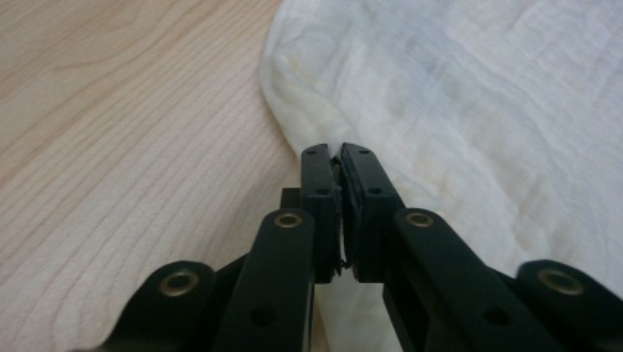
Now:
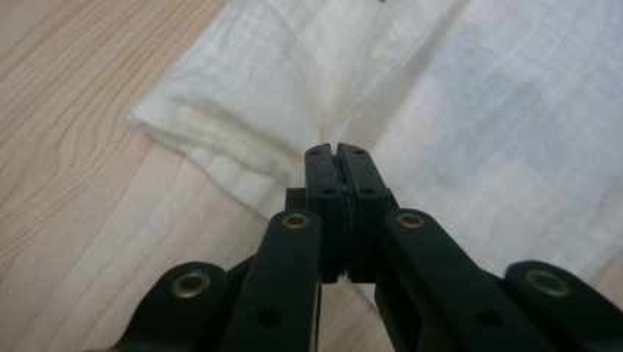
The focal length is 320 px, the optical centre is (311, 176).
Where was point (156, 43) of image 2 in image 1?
[186, 165]
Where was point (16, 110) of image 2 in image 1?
out of view
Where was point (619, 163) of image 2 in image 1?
out of view
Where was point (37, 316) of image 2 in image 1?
out of view
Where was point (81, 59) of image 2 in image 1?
[83, 188]
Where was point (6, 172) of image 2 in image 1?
out of view
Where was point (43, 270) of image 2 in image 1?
out of view
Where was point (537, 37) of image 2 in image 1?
out of view
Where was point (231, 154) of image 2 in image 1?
hidden
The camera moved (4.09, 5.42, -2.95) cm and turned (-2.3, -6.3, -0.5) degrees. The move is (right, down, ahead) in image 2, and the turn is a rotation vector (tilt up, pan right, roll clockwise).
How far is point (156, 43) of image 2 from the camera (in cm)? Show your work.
In image 1: (186, 165)
Lens distortion: small
Corrected for the turn = (186, 165) rotated by (2.3, 6.3, 0.5) degrees = (225, 152)
Parallax in y = 152 - 43 = 109 px
Pixels from centre = 152 - 176 = -24 px
Depth = (focal length * move down - pixels from centre * move ahead) / parallax = (320 * 5.42 - (-24) * (-2.95)) / 109 = (1734.4 - 70.8) / 109 = 1663.6 / 109 = 15.3 cm
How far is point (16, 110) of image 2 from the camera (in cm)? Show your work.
In image 1: out of view, so can't triangulate
Depth: about 14.3 cm
